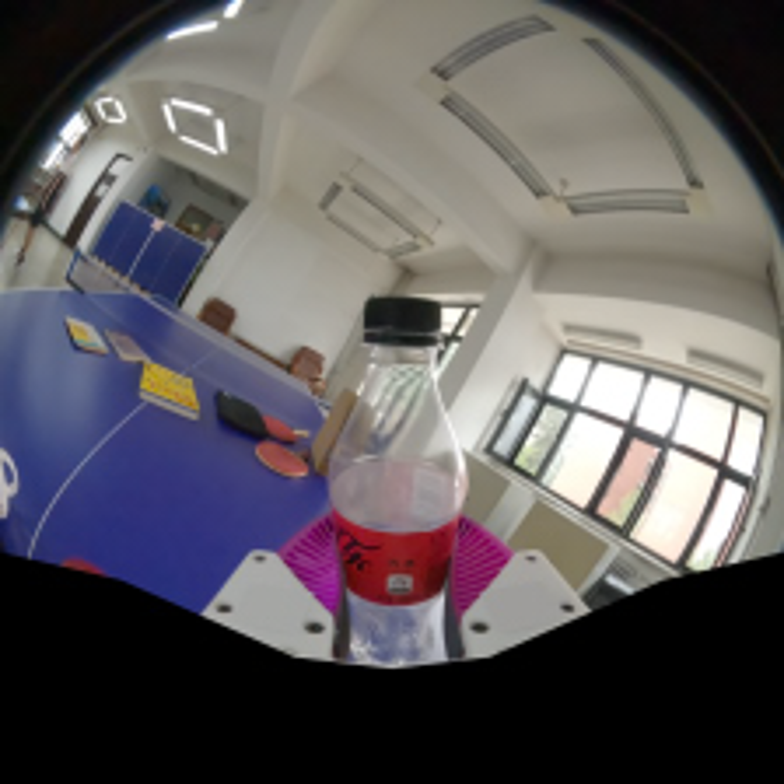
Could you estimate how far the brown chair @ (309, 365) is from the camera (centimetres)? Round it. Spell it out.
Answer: Six hundred twenty-two centimetres.
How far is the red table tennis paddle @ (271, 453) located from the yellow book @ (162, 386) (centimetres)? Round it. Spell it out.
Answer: Thirty-seven centimetres.
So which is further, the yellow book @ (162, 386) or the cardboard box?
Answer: The cardboard box.
